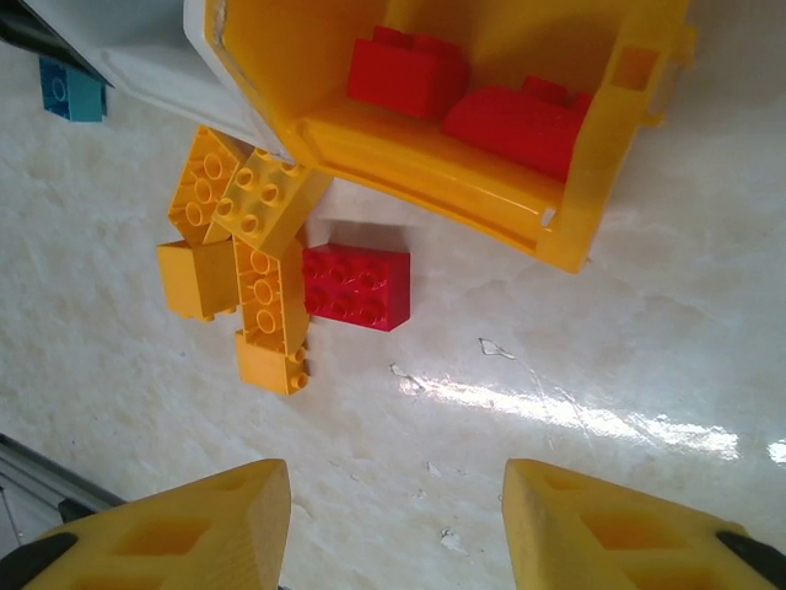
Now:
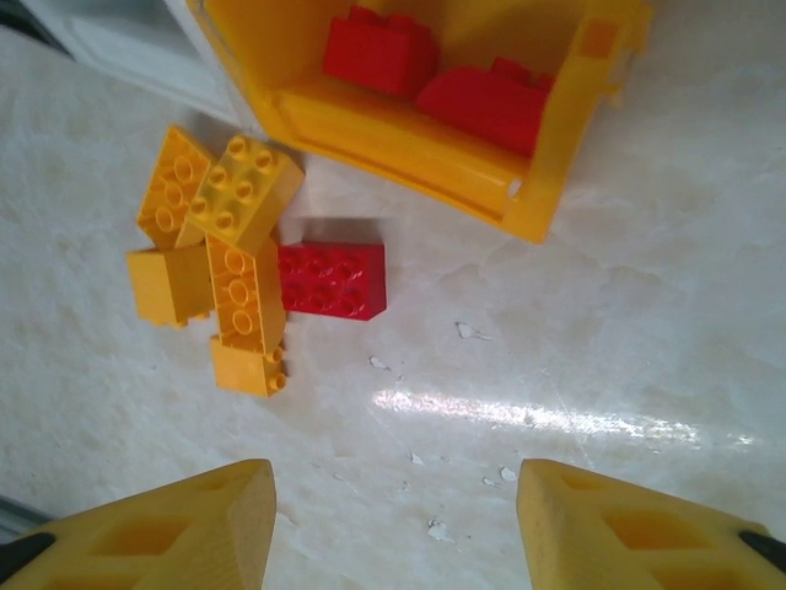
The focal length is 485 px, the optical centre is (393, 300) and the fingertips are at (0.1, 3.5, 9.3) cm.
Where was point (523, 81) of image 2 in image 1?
[557, 101]
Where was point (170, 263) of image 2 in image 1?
[197, 258]
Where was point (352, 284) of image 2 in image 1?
[375, 294]
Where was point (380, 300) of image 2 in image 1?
[403, 310]
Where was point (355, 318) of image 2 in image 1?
[376, 328]
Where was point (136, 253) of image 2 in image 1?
[167, 246]
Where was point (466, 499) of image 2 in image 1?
[480, 513]
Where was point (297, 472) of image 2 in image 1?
[316, 468]
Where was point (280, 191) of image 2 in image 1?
[308, 192]
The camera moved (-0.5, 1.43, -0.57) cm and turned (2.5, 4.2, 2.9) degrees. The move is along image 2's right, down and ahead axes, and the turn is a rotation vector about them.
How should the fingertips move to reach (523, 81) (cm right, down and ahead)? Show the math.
In image 1: (557, 101)
Lens distortion: small
Corrected for the turn = (557, 101) rotated by (-2.5, -4.2, -2.9) degrees = (507, 122)
Disparity in y = 122 - 81 = 41 px
Pixels from centre = 122 - 300 = -178 px
Depth = (focal length * move down - pixels from centre * move ahead) / disparity = (485 * 1.43 - (-178) * (-0.57)) / 41 = (693.55 - 101.46) / 41 = 592.09 / 41 = 14.4 cm
Right of the camera = (x - centre x) * depth / focal length = (523 - 393) * 14.4 / 485 = 3.9 cm
Down from the camera = (y - centre y) * depth / focal length = (81 - 300) * 14.4 / 485 = -6.5 cm
From the fingertips = (right, down, depth) - fingertips = (3.9, -6.5, 14.4) - (0.1, 3.5, 9.3) = (3.8, -10.0, 5.1) cm
Between the fingers? no
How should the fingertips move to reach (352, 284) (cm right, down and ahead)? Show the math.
In image 1: (375, 294)
Lens distortion: small
Corrected for the turn = (375, 294) rotated by (-2.5, -4.2, -2.9) degrees = (339, 317)
Disparity in y = 317 - 284 = 33 px
Pixels from centre = 317 - 300 = 17 px
Depth = (focal length * move down - pixels from centre * move ahead) / disparity = (485 * 1.43 - 17 * (-0.57)) / 33 = (693.55 - (-9.69)) / 33 = 703.24 / 33 = 21.3 cm
Right of the camera = (x - centre x) * depth / focal length = (352 - 393) * 21.3 / 485 = -1.8 cm
Down from the camera = (y - centre y) * depth / focal length = (284 - 300) * 21.3 / 485 = -0.7 cm
From the fingertips = (right, down, depth) - fingertips = (-1.8, -0.7, 21.3) - (0.1, 3.5, 9.3) = (-1.9, -4.2, 12.0) cm
Between the fingers? no
